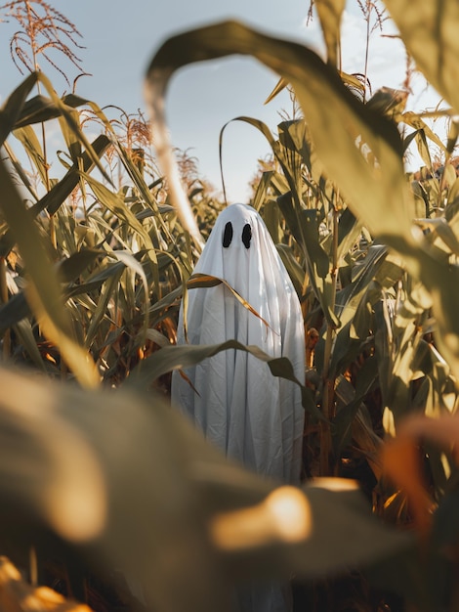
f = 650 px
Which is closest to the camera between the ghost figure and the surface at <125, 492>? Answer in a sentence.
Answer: The surface at <125, 492> is nearer.
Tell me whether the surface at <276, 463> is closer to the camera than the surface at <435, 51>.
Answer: No.
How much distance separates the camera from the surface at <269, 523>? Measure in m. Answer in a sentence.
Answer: Its depth is about 1.09 metres.
